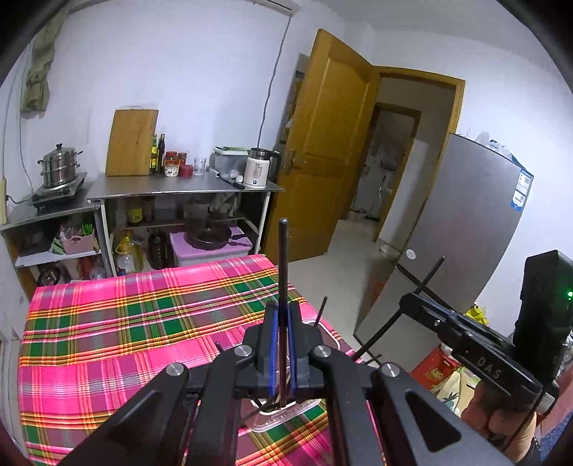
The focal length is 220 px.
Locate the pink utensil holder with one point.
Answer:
[327, 337]

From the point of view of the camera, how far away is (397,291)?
1.10 meters

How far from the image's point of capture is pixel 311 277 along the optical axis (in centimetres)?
190.2

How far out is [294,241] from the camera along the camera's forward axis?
1.90 m

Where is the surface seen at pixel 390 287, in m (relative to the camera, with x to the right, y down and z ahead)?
(0.604, 0.212, 1.140)

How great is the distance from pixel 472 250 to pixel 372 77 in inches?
63.99

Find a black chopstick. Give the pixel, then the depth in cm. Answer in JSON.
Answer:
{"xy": [283, 258], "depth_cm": 10.6}

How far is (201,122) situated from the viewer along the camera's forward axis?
126.3cm

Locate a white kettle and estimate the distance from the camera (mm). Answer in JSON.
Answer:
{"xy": [258, 172], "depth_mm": 1245}

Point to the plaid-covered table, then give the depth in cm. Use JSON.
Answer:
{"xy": [107, 341], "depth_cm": 30.7}

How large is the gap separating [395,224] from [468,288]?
2.15 metres

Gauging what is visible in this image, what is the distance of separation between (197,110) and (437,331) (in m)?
1.64

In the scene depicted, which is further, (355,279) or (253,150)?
(355,279)

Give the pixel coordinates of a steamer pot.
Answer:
(59, 170)

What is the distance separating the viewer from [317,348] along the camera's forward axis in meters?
0.08

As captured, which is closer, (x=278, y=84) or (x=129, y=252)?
(x=129, y=252)

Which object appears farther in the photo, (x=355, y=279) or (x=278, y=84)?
(x=355, y=279)

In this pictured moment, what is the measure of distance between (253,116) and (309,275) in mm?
1405

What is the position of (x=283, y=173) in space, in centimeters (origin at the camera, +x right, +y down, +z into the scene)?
(-0.8, -52.5, 144.6)

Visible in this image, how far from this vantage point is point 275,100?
4.748 feet

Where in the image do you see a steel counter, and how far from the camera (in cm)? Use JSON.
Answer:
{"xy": [179, 188], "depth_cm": 105.6}

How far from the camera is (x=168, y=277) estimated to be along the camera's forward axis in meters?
0.52

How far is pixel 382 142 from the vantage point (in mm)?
3139
